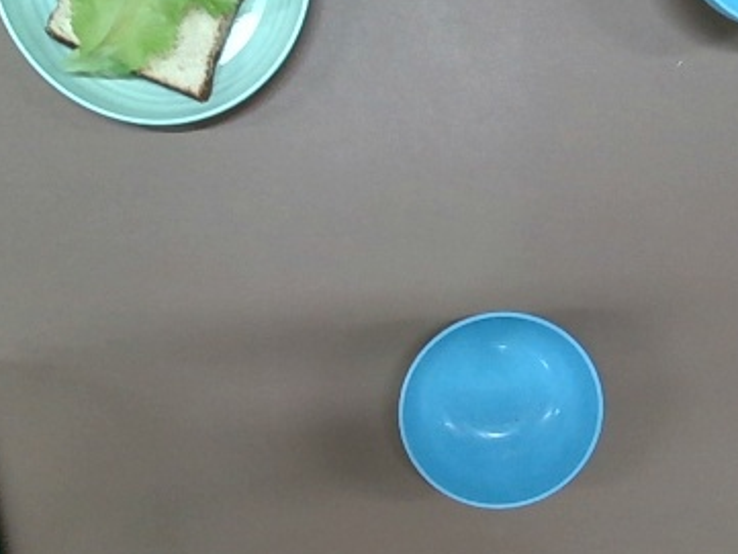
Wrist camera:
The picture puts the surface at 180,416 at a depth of fifty-seven centimetres.
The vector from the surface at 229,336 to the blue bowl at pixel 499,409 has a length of twenty centimetres.
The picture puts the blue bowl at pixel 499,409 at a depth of fifty-five centimetres.
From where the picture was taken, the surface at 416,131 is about fifty-three centimetres away.
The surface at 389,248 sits fifty-five centimetres from the camera.
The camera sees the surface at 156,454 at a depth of fifty-eight centimetres.
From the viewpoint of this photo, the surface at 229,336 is fifty-six centimetres away.
